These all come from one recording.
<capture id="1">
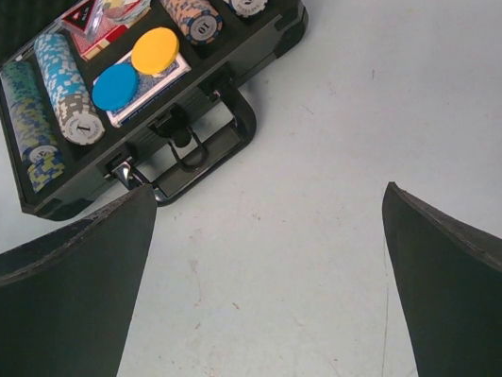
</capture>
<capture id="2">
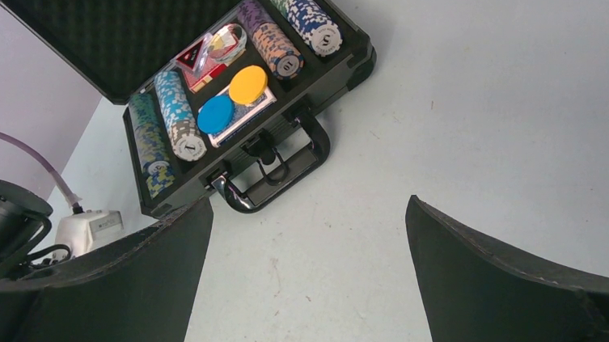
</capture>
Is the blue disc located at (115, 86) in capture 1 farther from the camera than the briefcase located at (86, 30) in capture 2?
no

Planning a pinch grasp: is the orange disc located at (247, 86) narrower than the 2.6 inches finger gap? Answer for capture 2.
yes

